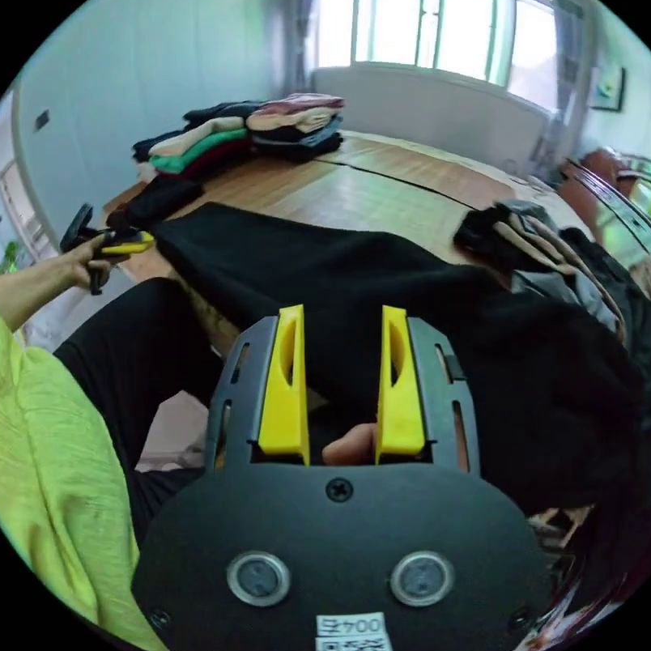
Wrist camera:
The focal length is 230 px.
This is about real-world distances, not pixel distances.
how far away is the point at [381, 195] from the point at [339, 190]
Looks like 147mm.

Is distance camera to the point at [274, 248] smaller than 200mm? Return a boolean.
False

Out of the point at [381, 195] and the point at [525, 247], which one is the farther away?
The point at [381, 195], I'd say.

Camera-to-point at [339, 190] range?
Looks like 707mm.

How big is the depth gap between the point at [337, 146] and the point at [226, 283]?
Approximately 708mm.

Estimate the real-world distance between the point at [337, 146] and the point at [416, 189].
Roughly 636mm in a straight line.

